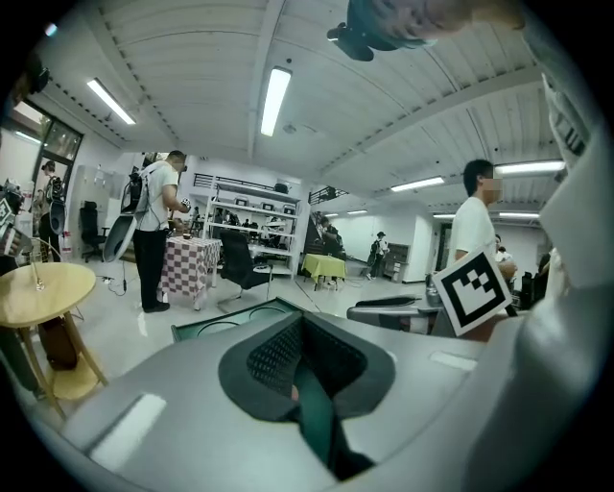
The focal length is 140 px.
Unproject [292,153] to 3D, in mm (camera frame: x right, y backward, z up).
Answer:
(-326, -3034, 2136)

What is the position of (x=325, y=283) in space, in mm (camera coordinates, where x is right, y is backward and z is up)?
(458, -3335, -911)

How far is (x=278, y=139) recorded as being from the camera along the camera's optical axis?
8.368ft

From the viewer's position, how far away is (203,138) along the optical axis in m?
2.45

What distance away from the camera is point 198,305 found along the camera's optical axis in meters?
1.38

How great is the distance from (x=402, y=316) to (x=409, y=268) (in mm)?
5011

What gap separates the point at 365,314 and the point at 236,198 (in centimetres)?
329.2

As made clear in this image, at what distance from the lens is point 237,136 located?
2490 millimetres

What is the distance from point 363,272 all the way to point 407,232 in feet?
6.53

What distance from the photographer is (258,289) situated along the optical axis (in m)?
2.41

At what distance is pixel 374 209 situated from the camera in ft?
17.03

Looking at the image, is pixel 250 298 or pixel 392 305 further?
pixel 250 298

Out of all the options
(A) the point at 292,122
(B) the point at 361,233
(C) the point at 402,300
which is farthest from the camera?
(B) the point at 361,233

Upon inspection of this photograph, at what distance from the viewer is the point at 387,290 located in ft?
11.04

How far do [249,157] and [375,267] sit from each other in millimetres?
4881

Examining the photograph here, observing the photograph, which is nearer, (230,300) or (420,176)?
(230,300)

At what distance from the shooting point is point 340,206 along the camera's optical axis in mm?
5561

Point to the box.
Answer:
[312, 408]
